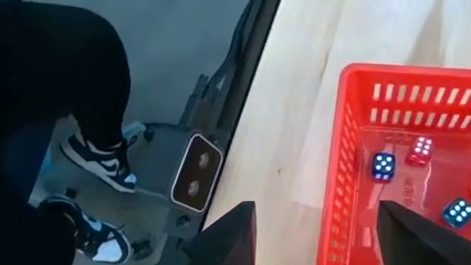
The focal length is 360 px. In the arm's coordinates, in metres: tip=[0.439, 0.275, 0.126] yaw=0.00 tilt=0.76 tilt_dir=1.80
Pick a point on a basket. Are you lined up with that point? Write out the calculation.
Basket: pixel (447, 97)
Spot straight below the gripper: (344, 249)
Gap right in the picture ≈ 0.064 m
Gap up in the picture ≈ 0.082 m
Picture right, in the arm's axes = (cos(yaw), sin(yaw)) = (cos(0.00), sin(0.00)) = (1.000, 0.000)
Picture up, in the arm's axes = (-sin(yaw), cos(yaw)) = (0.000, 1.000)
Move = gap right * picture right + gap up * picture up = 0.064 * (1.000, 0.000) + 0.082 * (0.000, 1.000) = (0.064, 0.082) m
New position = tip + move = (0.439, 0.275) + (0.064, 0.082) = (0.503, 0.357) m
Distance to move = sqrt(0.064^2 + 0.082^2) = 0.104 m
Lined up (within 0.02 m)? 0.104 >= 0.02, so no
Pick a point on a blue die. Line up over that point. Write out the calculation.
Blue die: pixel (380, 166)
Spot straight below the gripper: (344, 249)
Gap right in the picture ≈ 0.025 m
Gap up in the picture ≈ 0.051 m
Picture right, in the arm's axes = (cos(yaw), sin(yaw)) = (cos(0.00), sin(0.00)) = (1.000, 0.000)
Picture up, in the arm's axes = (-sin(yaw), cos(yaw)) = (0.000, 1.000)
Move = gap right * picture right + gap up * picture up = 0.025 * (1.000, 0.000) + 0.051 * (0.000, 1.000) = (0.025, 0.051) m
New position = tip + move = (0.439, 0.275) + (0.025, 0.051) = (0.464, 0.326) m
Distance to move = sqrt(0.025^2 + 0.051^2) = 0.057 m
Lined up already (within 0.02 m)? 0.057 >= 0.02, so no
